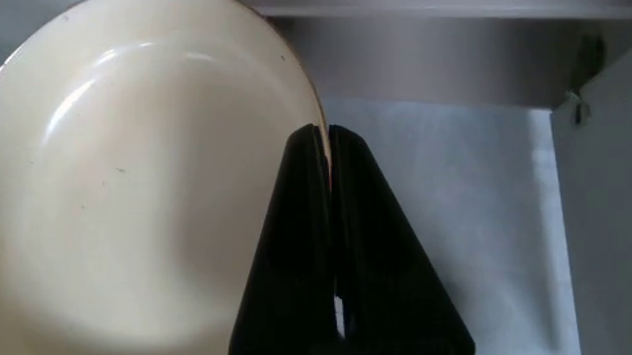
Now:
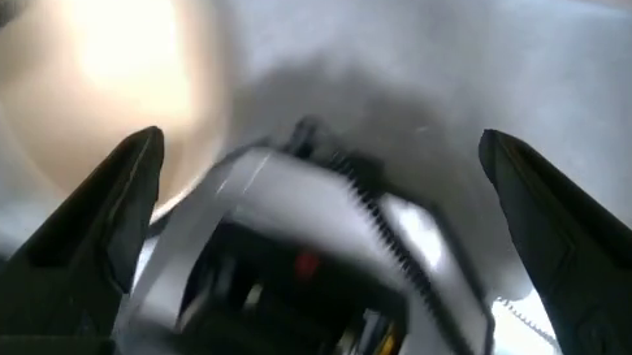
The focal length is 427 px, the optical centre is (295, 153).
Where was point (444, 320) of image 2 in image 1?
out of view
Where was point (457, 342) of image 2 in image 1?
out of view
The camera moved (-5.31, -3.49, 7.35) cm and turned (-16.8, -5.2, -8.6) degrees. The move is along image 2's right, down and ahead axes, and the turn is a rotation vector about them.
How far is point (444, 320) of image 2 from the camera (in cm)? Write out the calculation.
In image 1: out of view, so can't triangulate
Depth by eye ≈ 49.2 cm
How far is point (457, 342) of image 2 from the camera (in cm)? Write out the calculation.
In image 1: out of view, so can't triangulate
Depth by eye ≈ 49.0 cm
